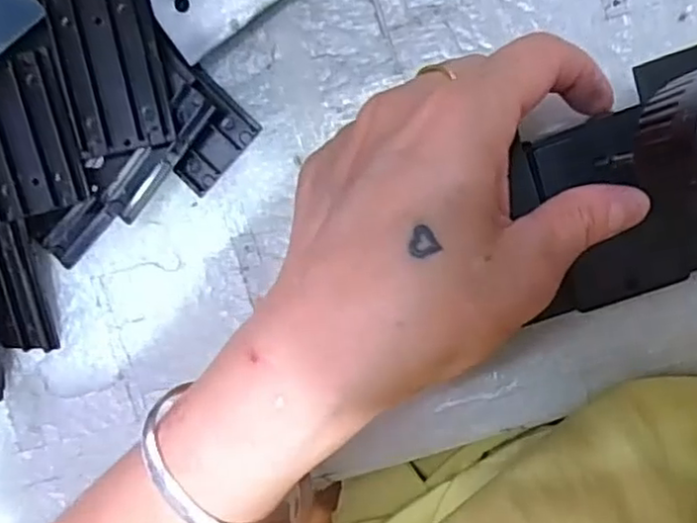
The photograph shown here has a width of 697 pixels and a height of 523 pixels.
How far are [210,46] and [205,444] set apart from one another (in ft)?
0.486

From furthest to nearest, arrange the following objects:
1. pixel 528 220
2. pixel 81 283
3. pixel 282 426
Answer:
pixel 81 283
pixel 528 220
pixel 282 426

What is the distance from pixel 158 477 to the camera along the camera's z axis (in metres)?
0.182

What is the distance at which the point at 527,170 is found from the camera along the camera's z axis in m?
0.223

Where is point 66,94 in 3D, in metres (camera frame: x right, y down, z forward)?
(-0.097, -0.057, 0.251)

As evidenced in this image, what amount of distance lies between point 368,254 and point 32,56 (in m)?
0.157

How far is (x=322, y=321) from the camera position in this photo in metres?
0.166

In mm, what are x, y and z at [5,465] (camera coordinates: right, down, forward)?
(-140, 85, 282)

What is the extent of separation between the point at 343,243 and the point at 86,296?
147 millimetres

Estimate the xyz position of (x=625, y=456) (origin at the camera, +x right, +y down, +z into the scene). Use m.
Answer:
(0.079, 0.056, 0.180)

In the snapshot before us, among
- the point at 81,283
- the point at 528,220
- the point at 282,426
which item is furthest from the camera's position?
the point at 81,283

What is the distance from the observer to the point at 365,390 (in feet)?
0.547

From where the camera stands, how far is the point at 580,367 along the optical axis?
0.795ft

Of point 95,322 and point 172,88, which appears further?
point 95,322

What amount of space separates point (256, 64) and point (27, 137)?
0.085m

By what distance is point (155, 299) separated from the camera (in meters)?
0.272

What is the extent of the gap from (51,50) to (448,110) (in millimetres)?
153

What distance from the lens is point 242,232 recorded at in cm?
26.6

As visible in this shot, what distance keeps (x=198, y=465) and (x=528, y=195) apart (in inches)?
5.32

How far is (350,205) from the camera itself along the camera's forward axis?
0.178m

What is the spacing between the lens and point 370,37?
0.253 meters

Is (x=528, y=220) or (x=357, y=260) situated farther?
(x=528, y=220)
